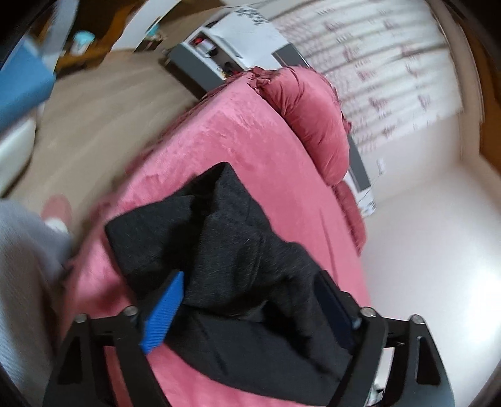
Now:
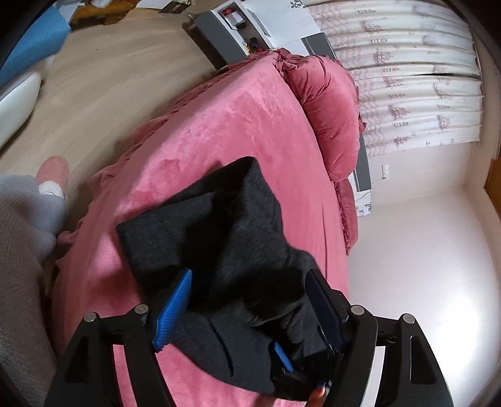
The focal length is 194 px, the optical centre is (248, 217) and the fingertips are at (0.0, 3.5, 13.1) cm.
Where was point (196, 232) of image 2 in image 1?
[179, 234]
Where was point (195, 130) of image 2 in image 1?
[172, 149]
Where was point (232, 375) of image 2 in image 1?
[226, 374]
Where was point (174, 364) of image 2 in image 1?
[168, 365]
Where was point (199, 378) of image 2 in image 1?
[194, 379]
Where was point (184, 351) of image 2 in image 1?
[176, 350]
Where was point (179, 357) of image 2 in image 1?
[172, 357]
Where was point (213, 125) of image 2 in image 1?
[188, 143]
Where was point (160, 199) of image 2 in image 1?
[142, 205]
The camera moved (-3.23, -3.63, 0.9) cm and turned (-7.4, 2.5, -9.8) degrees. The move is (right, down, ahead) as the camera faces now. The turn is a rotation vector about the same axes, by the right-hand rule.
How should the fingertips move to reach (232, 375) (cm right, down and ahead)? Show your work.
In image 1: (226, 374)
Lens distortion: too large to triangulate
Estimated depth ≈ 14.3 cm
Right of the camera ≈ -1.6 cm
Down from the camera ≈ 15.6 cm
Offset = (right, down, depth) − fingertips = (-1.6, 15.6, 14.3) − (0.0, 3.5, 13.1) = (-1.6, 12.1, 1.2) cm
If I closed now, would that point be between the fingertips? no
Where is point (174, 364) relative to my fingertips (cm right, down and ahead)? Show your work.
In image 1: (168, 365)
Lens distortion: too large to triangulate
Estimated depth ≈ 12.2 cm
Right of the camera ≈ -6.4 cm
Down from the camera ≈ 12.8 cm
Offset = (right, down, depth) − fingertips = (-6.4, 12.8, 12.2) − (0.0, 3.5, 13.1) = (-6.4, 9.3, -0.9) cm
If I closed now, would that point be between the fingertips? no
